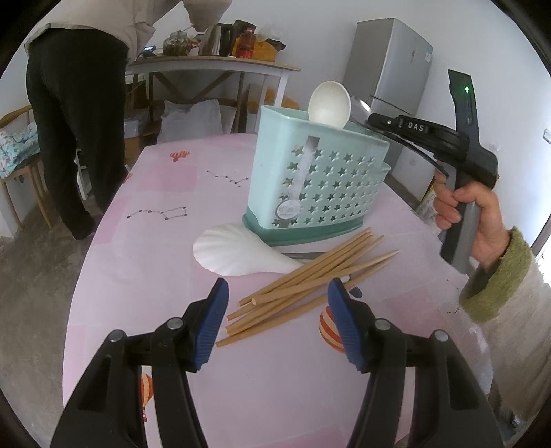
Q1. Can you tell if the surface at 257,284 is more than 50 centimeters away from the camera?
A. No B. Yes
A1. A

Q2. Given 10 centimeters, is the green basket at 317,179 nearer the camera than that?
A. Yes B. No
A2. B

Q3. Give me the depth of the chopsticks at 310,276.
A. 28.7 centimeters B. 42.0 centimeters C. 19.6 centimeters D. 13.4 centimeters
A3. C

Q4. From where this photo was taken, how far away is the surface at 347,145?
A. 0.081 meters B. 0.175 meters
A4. B

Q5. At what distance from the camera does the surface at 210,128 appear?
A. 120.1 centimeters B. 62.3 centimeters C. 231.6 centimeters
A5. A

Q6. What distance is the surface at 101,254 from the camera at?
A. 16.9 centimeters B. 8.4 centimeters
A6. A

